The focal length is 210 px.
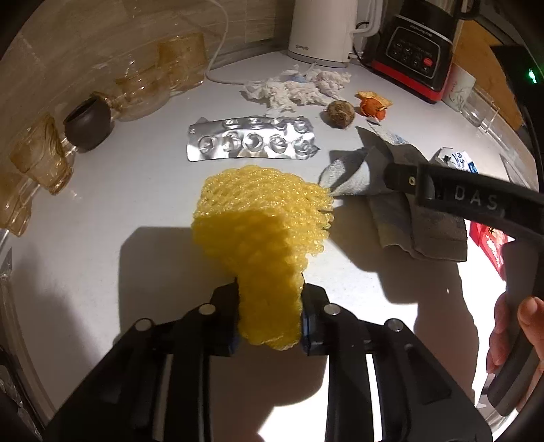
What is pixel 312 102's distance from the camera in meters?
0.235

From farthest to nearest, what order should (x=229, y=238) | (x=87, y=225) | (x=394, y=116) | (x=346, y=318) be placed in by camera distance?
(x=394, y=116) > (x=87, y=225) > (x=229, y=238) > (x=346, y=318)

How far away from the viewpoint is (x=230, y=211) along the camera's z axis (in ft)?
0.321

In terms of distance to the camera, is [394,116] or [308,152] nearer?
[308,152]

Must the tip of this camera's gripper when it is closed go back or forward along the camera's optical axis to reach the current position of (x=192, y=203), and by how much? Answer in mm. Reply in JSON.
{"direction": "forward", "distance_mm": 24}

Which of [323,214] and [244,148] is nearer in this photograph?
[323,214]

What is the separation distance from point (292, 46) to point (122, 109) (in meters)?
0.375

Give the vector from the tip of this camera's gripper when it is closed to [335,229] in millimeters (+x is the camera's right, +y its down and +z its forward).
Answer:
(49, -29, 16)

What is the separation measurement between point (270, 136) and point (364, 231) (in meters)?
0.115

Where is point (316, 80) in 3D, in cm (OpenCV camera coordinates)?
(7.3, -21.0, 25.7)

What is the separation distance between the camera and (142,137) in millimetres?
203

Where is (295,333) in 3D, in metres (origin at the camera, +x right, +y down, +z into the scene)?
(0.012, 0.048, 0.081)

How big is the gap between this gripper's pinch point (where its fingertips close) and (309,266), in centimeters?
2.7

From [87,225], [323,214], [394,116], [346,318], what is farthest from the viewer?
[394,116]

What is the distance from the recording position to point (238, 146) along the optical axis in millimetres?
178

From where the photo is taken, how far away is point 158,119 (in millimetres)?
223

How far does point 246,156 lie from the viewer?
0.182 meters

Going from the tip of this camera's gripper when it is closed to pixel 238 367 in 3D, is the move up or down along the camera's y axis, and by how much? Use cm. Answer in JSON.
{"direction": "down", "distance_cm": 4.9}

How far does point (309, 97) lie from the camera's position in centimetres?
22.7

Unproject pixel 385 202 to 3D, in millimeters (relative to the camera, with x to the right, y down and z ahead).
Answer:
(95, -15, 149)

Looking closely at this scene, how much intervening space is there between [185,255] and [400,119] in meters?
0.336

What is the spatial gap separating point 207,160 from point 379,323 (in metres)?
0.189

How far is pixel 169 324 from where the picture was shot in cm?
7.1

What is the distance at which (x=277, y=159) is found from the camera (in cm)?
18.1

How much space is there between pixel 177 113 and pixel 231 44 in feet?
0.836

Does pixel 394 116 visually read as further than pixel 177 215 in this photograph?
Yes

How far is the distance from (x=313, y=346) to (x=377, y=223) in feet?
0.362
